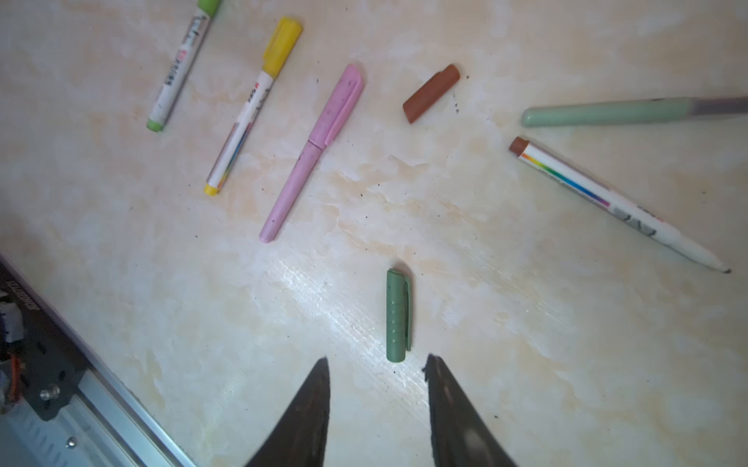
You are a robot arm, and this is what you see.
### If the two vertical halves of the frame changed places, would the white pen at 609,200 be found to the left of the centre line?
yes

### Seen from the camera, does reaching the white pen at 609,200 from its left put the hand between the pink pen at 346,93 and the white pen at 609,200?
yes

